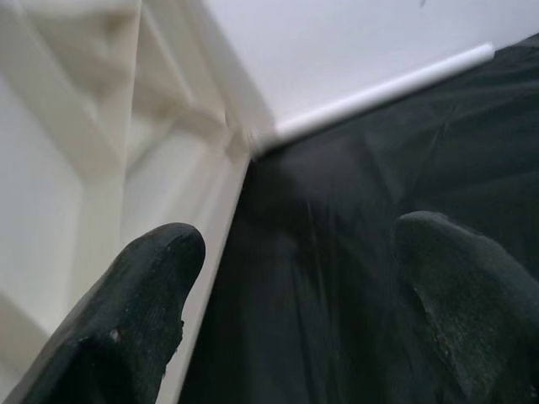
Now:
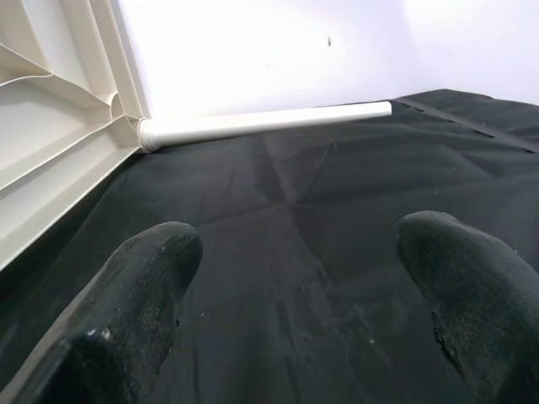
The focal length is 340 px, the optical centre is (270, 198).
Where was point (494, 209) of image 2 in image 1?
out of view
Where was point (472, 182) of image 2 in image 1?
out of view
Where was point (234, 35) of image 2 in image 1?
[319, 25]
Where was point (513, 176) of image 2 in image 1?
out of view
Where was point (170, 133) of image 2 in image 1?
[272, 137]
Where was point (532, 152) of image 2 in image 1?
out of view
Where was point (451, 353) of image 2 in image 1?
on the gripper
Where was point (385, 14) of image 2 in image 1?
out of view
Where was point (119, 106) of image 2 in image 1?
[224, 122]
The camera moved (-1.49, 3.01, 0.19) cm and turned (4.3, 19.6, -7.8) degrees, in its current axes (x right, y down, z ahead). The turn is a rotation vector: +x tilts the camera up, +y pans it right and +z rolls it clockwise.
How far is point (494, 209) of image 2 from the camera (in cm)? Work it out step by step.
Same point in image 1: out of view, so can't triangulate
Depth ≈ 23.9 cm
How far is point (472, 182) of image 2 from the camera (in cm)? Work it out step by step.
Same point in image 1: out of view, so can't triangulate
Depth ≈ 28.6 cm
